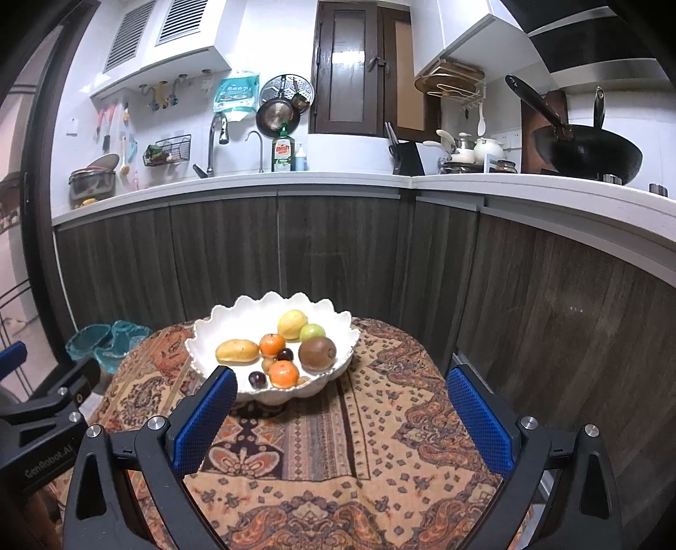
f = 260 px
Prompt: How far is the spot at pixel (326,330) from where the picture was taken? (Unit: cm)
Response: 48.2 centimetres

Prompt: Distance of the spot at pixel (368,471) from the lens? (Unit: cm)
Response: 24.3 centimetres

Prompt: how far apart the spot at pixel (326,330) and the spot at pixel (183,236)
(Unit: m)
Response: 0.655 metres

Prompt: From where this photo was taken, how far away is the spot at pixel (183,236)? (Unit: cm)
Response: 77.7 centimetres

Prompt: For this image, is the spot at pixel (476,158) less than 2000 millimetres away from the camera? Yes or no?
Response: yes

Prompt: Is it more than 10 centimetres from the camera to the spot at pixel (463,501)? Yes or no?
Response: yes

